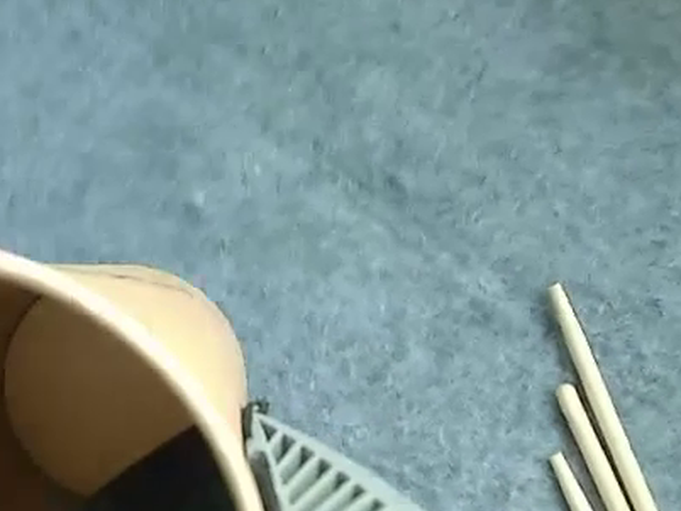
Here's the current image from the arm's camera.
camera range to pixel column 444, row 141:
24.0 centimeters
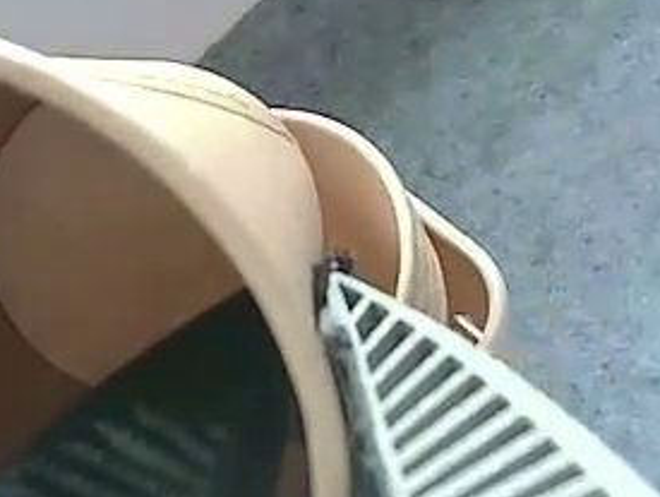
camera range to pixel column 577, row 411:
35.2 centimeters
